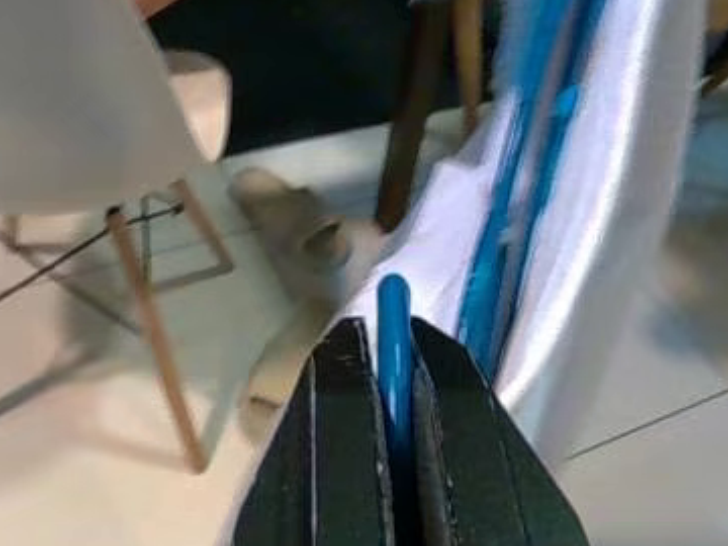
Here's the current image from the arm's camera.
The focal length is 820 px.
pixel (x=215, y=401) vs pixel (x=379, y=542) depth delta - 97.1 centimetres
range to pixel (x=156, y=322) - 85.8 centimetres
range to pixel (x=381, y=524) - 7.1 centimetres
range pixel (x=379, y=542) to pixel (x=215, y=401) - 99.9 centimetres
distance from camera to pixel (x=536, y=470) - 8.2 centimetres
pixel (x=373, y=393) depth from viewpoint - 8.8 centimetres
